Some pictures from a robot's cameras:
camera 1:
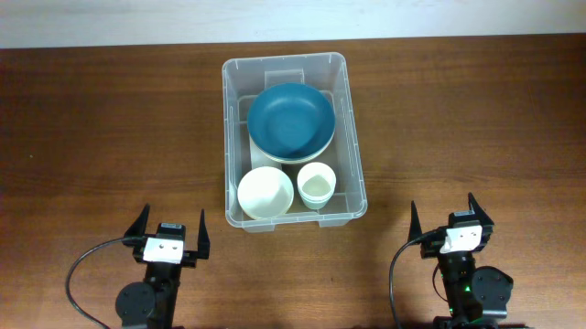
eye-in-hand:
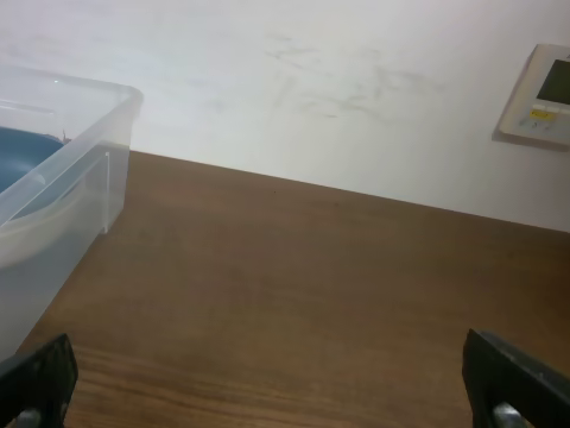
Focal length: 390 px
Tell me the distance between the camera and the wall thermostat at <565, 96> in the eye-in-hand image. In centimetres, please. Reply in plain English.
Roughly 55.3 cm.
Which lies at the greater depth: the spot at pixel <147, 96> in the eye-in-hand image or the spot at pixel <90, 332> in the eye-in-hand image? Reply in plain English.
The spot at pixel <147, 96> in the eye-in-hand image, it's more distant.
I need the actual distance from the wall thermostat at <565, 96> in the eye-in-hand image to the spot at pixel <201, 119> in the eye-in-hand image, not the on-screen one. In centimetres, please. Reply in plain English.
It comes to 51.9 cm.
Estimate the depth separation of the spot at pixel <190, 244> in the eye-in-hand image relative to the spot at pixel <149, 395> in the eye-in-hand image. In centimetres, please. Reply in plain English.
That's about 16.2 cm.
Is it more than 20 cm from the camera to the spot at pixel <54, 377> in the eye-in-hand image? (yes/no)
no
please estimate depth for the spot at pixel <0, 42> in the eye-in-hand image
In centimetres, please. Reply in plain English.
53.6 cm, roughly.
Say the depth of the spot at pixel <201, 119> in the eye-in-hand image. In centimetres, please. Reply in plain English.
59.0 cm, roughly.
